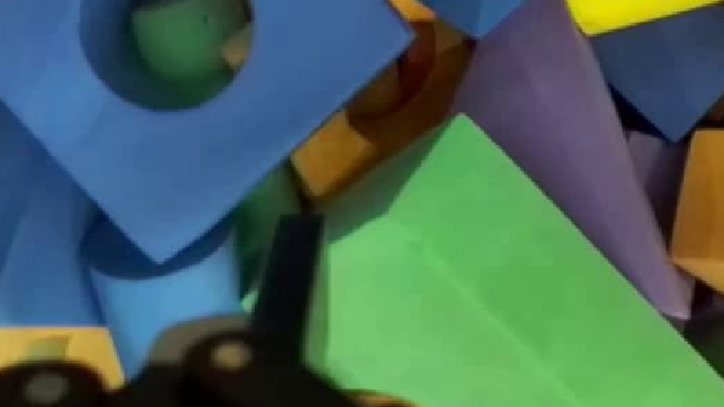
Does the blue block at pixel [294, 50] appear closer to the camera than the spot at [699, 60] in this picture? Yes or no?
yes
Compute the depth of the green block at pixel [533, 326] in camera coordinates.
roughly 221 mm
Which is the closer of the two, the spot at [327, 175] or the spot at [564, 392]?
the spot at [564, 392]
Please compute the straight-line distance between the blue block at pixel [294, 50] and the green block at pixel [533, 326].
roughly 80 mm
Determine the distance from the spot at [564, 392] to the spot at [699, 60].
roughly 98 mm
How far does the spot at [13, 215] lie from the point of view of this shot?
roughly 240 mm
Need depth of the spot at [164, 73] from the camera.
roughly 253 mm
